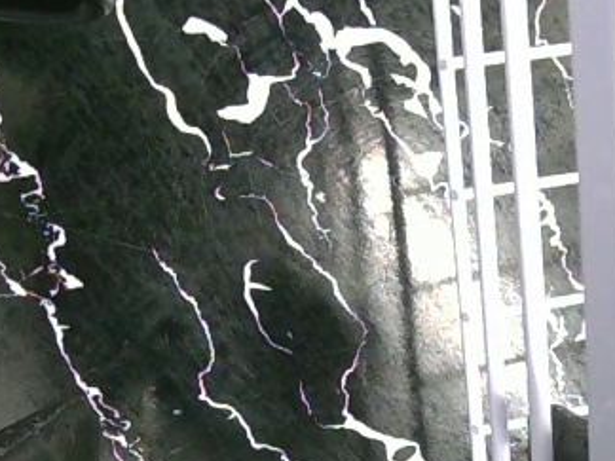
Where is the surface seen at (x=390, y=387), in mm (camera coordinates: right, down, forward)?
(24, 45, 207)

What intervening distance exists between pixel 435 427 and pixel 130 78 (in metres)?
0.126

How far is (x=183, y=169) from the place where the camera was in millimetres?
198

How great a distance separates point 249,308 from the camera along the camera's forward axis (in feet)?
0.660

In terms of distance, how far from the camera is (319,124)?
202mm

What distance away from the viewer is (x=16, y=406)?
195 millimetres

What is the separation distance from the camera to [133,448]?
199mm

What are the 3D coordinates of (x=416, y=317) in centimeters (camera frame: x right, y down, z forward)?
(3.1, 2.5, 20.7)

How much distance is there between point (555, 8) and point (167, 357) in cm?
14.1

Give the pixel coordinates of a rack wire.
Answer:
(606,243)

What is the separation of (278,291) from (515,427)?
80 millimetres

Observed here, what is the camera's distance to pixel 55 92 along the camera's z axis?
0.635 ft

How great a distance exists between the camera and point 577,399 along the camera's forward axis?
0.212 meters

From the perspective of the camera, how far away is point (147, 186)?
0.197 meters

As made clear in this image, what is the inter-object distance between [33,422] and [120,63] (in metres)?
0.102
